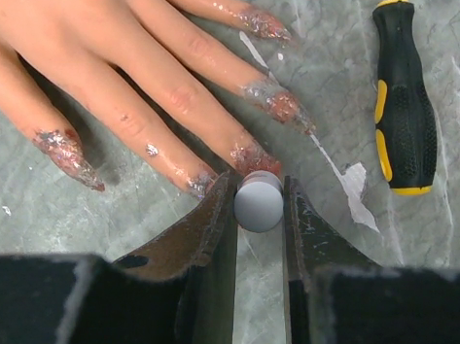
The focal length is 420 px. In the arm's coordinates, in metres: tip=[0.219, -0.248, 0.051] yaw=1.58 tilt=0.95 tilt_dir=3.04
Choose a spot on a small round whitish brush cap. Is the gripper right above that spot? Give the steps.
Small round whitish brush cap: at (258, 198)
Spot straight below the gripper: (264, 184)
Gap right in the image ~ -0.005 m
Gap up in the image ~ -0.002 m
Image right, in the arm's axes = (cos(yaw), sin(yaw)) = (cos(1.58), sin(1.58)) = (-0.009, 1.000)
Image up, in the arm's axes = (-sin(yaw), cos(yaw)) = (-1.000, -0.009)
Move = gap right * image right + gap up * image up = -0.005 * (-0.009, 1.000) + (-0.002) * (-1.000, -0.009) = (0.002, -0.005) m
New position = tip + move = (0.219, -0.248) + (0.002, -0.005) = (0.221, -0.253) m
Length of the move = sqrt(0.002**2 + (-0.005)**2) = 0.005 m
Lined up (within 0.02 m)? 0.005 < 0.02, so yes
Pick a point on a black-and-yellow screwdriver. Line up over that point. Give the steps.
Black-and-yellow screwdriver: at (405, 114)
Spot straight below the gripper: (264, 184)
Gap right in the image ~ 0.058 m
Gap up in the image ~ 0.028 m
Image right, in the arm's axes = (cos(yaw), sin(yaw)) = (cos(1.58), sin(1.58)) = (-0.009, 1.000)
Image up, in the arm's axes = (-sin(yaw), cos(yaw)) = (-1.000, -0.009)
Move = gap right * image right + gap up * image up = 0.058 * (-0.009, 1.000) + 0.028 * (-1.000, -0.009) = (-0.029, 0.058) m
New position = tip + move = (0.219, -0.248) + (-0.029, 0.058) = (0.190, -0.190) m
Length of the move = sqrt((-0.029)**2 + 0.058**2) = 0.065 m
Lined up to begin with (within 0.02 m)? 0.065 >= 0.02, so no
